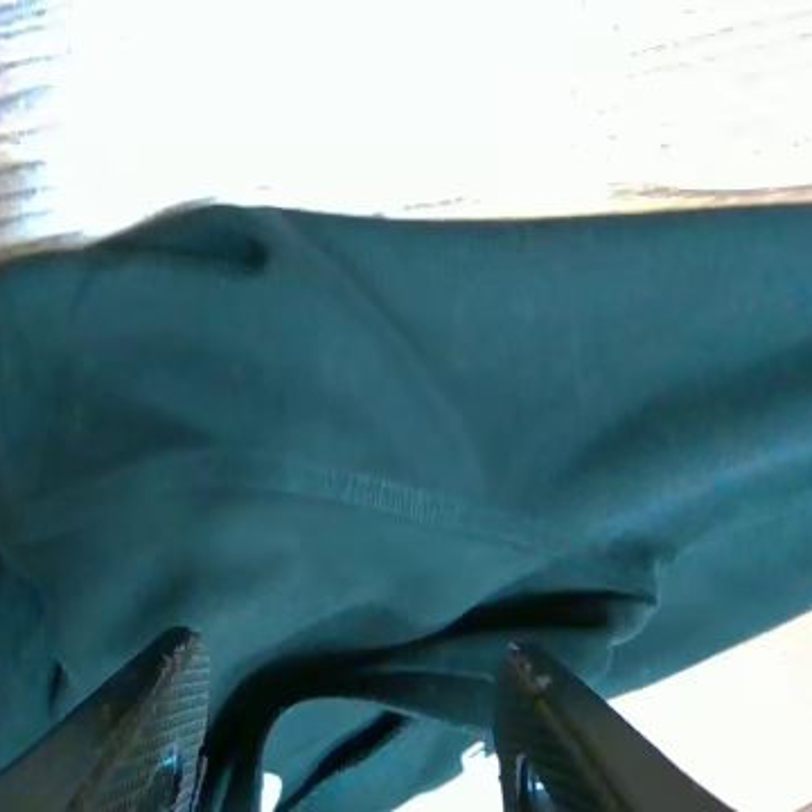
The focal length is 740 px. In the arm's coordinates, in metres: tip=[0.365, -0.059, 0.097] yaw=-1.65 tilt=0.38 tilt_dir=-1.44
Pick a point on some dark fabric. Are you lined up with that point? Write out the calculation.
Dark fabric: pixel (307, 386)
Spot straight below the gripper: (205, 398)
Error right in the image ≈ 0.027 m
Error up in the image ≈ 0.000 m
Image right, in the arm's axes = (cos(yaw), sin(yaw)) = (cos(-1.65), sin(-1.65)) = (-0.079, -0.997)
Image up, in the arm's axes = (-sin(yaw), cos(yaw)) = (0.997, -0.079)
Move = error right * image right + error up * image up = 0.027 * (-0.079, -0.997) + 0.000 * (0.997, -0.079) = (-0.002, -0.027) m
Goal = tip + move = (0.365, -0.059) + (-0.002, -0.027) = (0.363, -0.086) m
Distance to move = sqrt((-0.002)^2 + (-0.027)^2) = 0.027 m
Lined up (within 0.02 m)? 0.027 >= 0.02, so no
